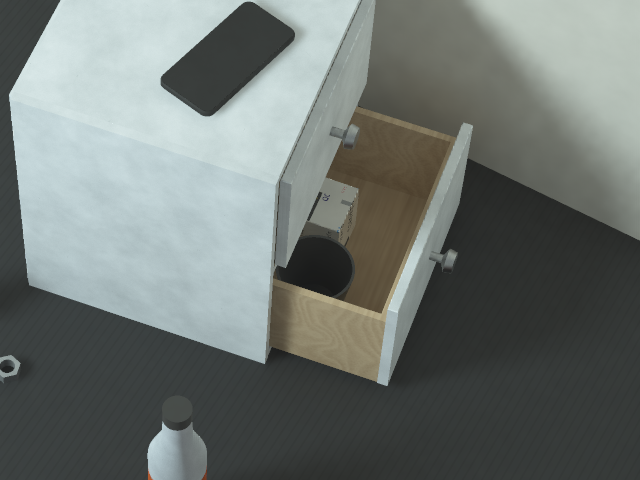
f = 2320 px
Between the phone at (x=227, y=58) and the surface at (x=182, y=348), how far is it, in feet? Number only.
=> 1.3
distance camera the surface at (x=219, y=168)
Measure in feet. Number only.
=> 7.5
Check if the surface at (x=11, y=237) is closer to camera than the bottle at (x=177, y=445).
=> no
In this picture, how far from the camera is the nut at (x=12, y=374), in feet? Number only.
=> 8.3
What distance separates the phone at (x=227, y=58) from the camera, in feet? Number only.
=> 7.7
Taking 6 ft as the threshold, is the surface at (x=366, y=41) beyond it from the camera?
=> yes
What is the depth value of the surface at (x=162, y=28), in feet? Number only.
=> 7.8
